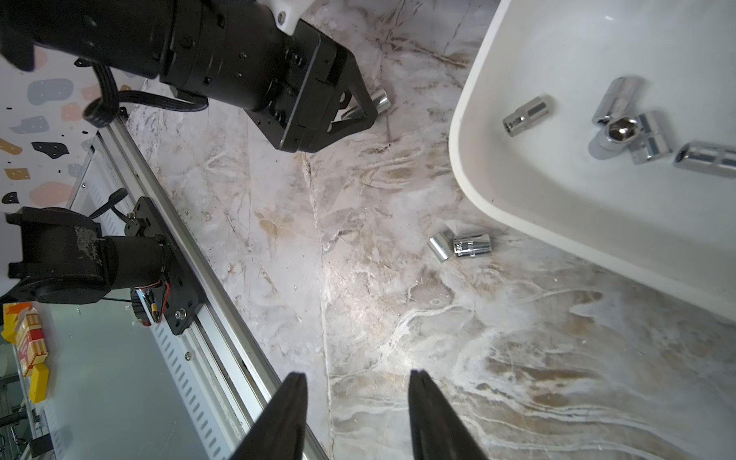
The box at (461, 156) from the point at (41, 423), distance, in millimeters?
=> 864 millimeters
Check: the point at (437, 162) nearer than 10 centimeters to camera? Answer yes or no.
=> no
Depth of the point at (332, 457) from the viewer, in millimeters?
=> 258 millimeters
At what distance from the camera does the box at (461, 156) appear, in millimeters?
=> 164 millimeters
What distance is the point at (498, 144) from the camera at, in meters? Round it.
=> 0.21 meters
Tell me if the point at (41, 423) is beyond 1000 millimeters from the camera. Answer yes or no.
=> no
